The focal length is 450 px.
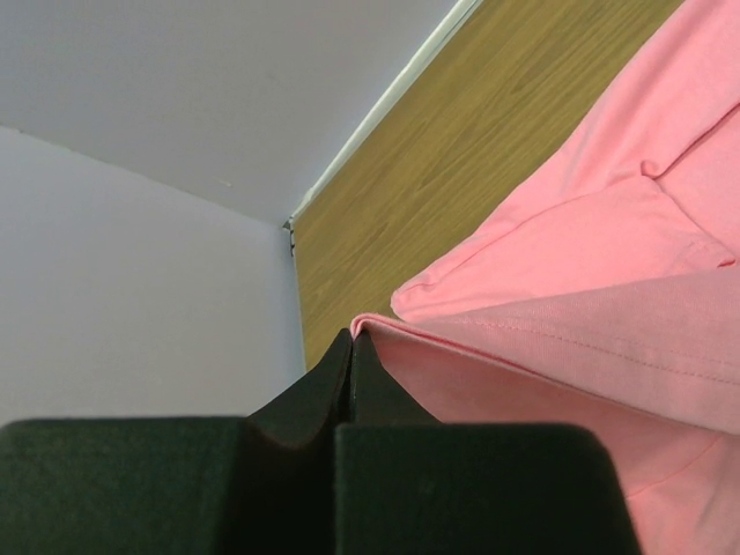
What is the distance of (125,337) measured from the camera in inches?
18.78

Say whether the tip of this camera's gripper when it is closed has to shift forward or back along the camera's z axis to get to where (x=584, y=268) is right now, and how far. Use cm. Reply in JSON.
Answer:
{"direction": "forward", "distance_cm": 14.2}

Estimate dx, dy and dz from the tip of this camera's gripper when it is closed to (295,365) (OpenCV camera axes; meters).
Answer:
(-0.097, 0.092, 0.448)

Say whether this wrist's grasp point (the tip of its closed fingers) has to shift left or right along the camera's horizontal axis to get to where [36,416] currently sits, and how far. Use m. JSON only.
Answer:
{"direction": "left", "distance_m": 0.289}

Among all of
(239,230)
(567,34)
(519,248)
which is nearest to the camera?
(519,248)

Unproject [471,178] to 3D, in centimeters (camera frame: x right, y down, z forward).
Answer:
(8.7, -9.4, 40.5)

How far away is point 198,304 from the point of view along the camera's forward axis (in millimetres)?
556

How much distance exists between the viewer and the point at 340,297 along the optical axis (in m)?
0.517

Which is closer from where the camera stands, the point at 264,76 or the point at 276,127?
the point at 264,76

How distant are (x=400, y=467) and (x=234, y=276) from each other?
61.6cm

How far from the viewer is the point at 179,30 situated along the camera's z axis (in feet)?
1.574

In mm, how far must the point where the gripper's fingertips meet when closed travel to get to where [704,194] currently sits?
227

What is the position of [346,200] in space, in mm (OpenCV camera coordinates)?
(-34, -105, 569)

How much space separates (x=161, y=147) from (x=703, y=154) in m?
0.578

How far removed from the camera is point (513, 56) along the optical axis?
403mm

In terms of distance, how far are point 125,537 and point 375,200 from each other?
1.640 feet

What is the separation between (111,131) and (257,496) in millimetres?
638

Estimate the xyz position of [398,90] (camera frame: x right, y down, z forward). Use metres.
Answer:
(0.030, -0.236, 0.551)

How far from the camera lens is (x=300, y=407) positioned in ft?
0.277

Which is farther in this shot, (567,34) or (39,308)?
(39,308)

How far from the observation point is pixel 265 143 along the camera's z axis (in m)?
0.608

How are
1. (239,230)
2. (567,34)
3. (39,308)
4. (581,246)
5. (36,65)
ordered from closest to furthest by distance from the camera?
(581,246)
(567,34)
(39,308)
(36,65)
(239,230)

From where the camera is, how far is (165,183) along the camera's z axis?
0.626m

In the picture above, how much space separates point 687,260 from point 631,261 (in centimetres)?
2.9

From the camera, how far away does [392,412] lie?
0.266 ft

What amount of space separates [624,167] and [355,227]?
1.015ft

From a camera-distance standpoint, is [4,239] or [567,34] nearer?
[567,34]
